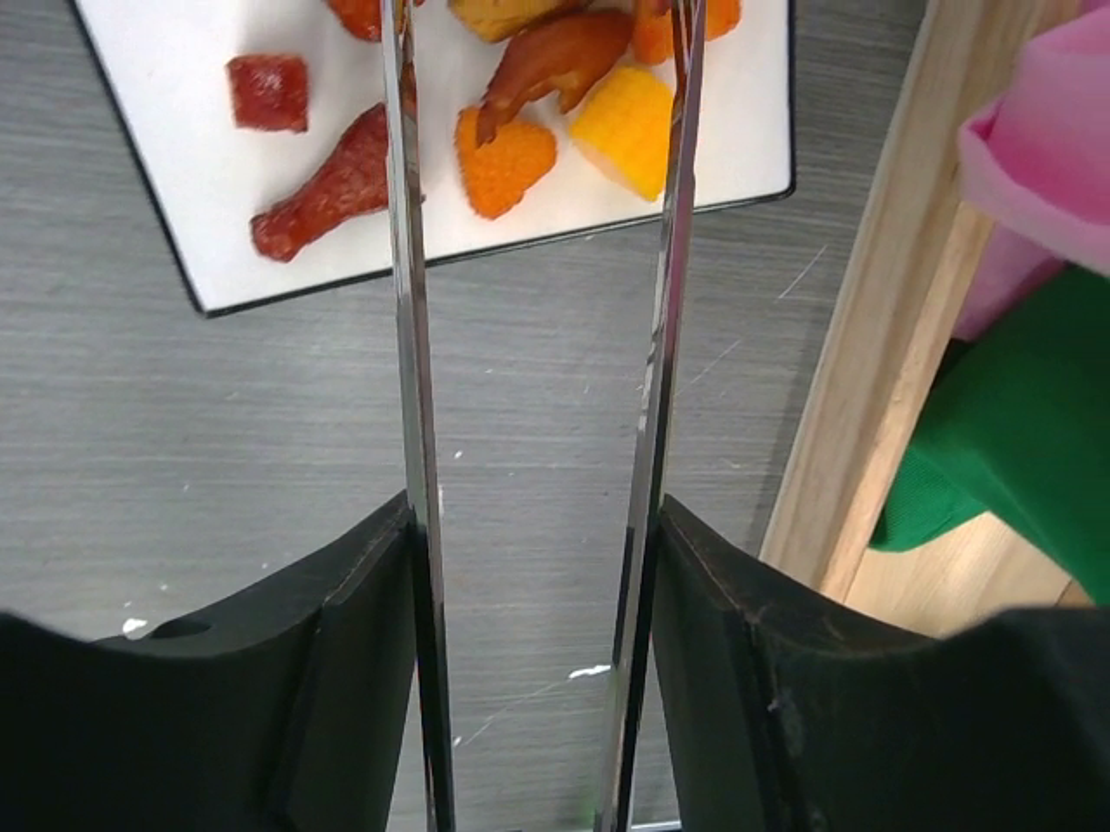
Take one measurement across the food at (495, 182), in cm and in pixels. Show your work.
True size: about 3.1 cm
Edges: (486, 217), (512, 120)
Size in the image = sqrt((512 - 486)^2 + (217 - 120)^2) = 100 px
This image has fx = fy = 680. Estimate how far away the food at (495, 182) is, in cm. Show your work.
Distance from the camera = focal length * true size / size in the image = 680 * 3.1 / 100 = 21.1 cm
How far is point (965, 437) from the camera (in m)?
0.263
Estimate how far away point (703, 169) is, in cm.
23.7
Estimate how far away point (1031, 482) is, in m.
0.232
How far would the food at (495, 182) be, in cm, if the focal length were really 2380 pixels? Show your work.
Distance from the camera = focal length * true size / size in the image = 2380 * 3.1 / 100 = 73.8 cm
